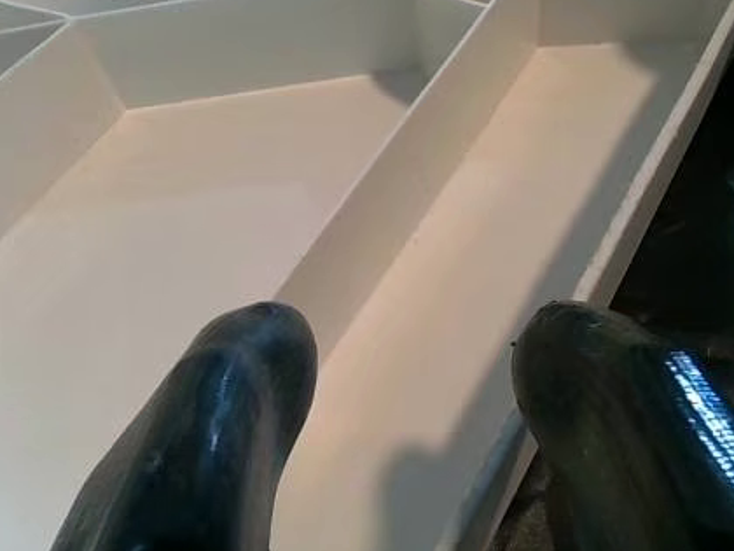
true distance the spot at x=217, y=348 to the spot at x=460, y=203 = 11.0 centimeters
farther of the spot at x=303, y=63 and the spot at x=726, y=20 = the spot at x=303, y=63
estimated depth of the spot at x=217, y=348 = 7.8 centimeters
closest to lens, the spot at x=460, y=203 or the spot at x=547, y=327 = the spot at x=547, y=327
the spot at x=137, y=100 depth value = 23.2 centimeters
